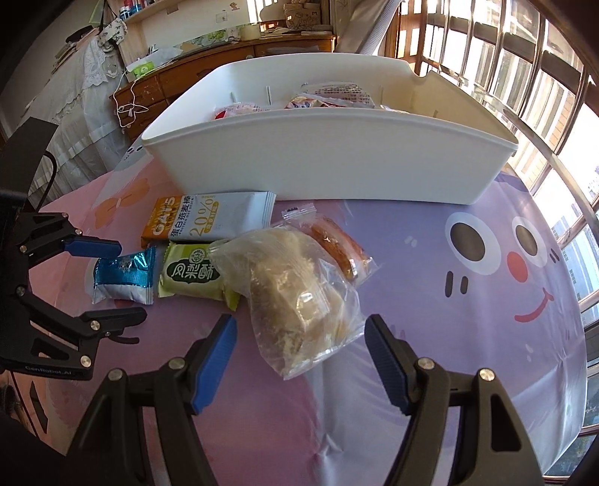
blue foil snack (x, y)	(125, 274)
pixel of the green pastry pack	(195, 272)
the white bin at (337, 164) z-depth	15.3 cm.
